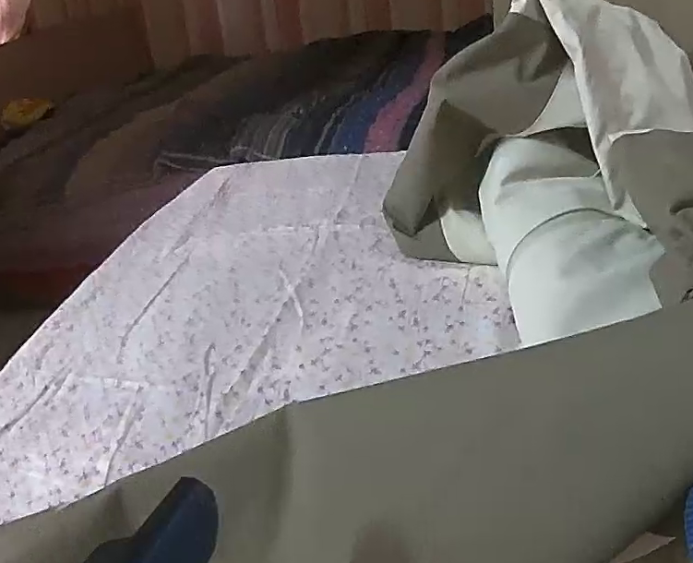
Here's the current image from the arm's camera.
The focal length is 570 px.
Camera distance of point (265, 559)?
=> around 14.8cm
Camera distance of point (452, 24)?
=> around 292.4cm
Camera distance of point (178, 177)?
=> around 150.9cm
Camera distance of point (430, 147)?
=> around 36.3cm
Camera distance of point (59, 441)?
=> around 29.0cm
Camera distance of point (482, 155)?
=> around 36.5cm
